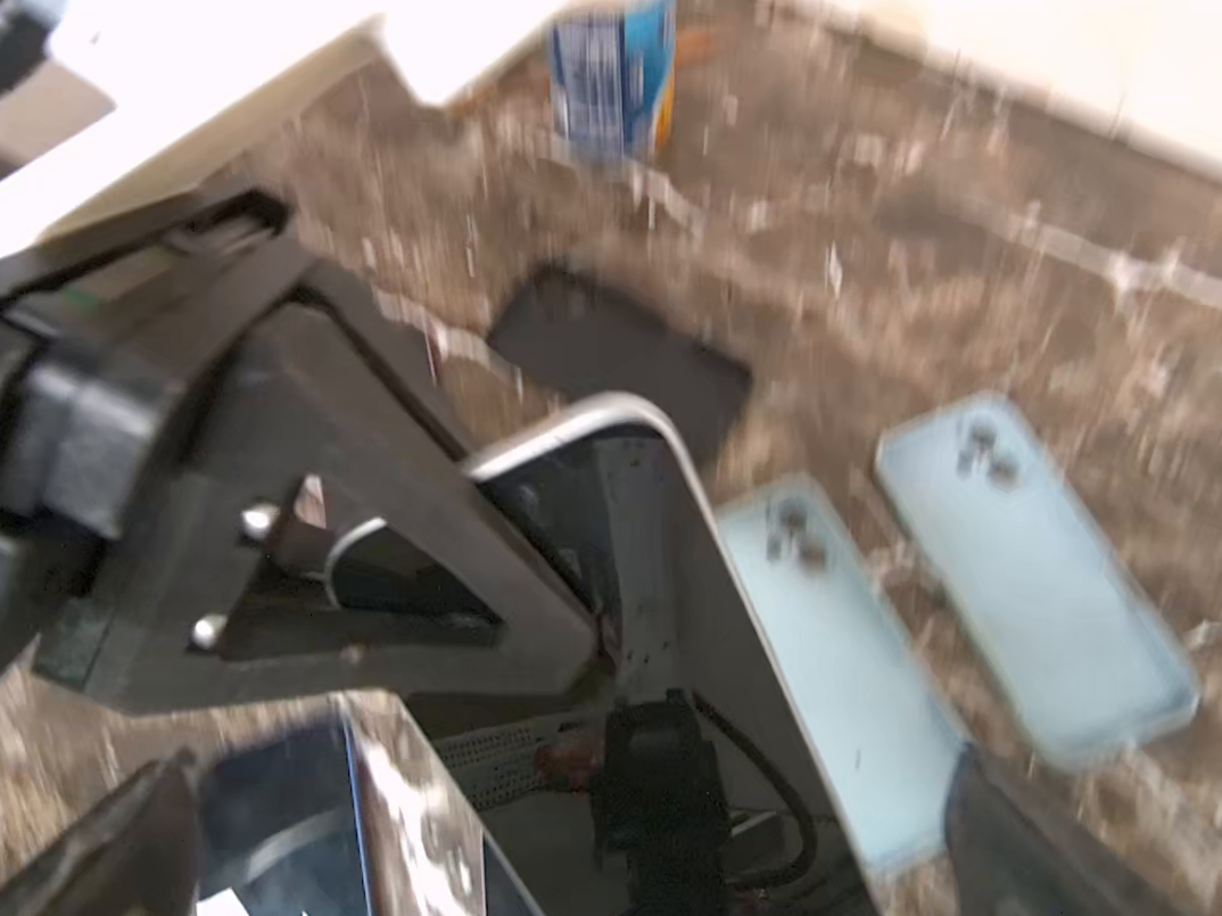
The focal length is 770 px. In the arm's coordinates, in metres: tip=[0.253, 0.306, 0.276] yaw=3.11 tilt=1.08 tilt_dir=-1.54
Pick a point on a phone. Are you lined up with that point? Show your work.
Phone: at (651, 797)
Where the gripper would land, going straight down: (606, 853)
Error right in the image ≈ 0.011 m
Error up in the image ≈ 0.009 m
Image right, in the arm's axes = (cos(yaw), sin(yaw)) = (cos(3.11), sin(3.11)) = (-1.000, 0.032)
Image up, in the arm's axes = (-sin(yaw), cos(yaw)) = (-0.032, -1.000)
Move = error right × image right + error up × image up = 0.011 × (-1.000, 0.032) + 0.009 × (-0.032, -1.000) = (-0.011, -0.009) m
New position = tip + move = (0.253, 0.306) + (-0.011, -0.009) = (0.242, 0.297) m
Length of the move = √((-0.011)² + (-0.009)²) = 0.014 m
Lined up (within 0.02 m)? 0.014 < 0.02, so yes
